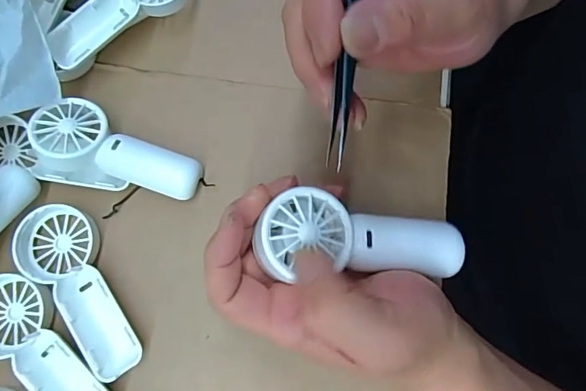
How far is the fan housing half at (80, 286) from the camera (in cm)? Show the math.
Opposite edges: (30, 212), (139, 362)
Physical size ≈ 11.5 cm
Size in pixels = √((139 − 30)² + (362 − 212)²) = 185 px
Focal length ≈ 430 px
Depth = focal length × physical size ÷ size in pixels = 430 × 11.5 ÷ 185 = 26.7 cm
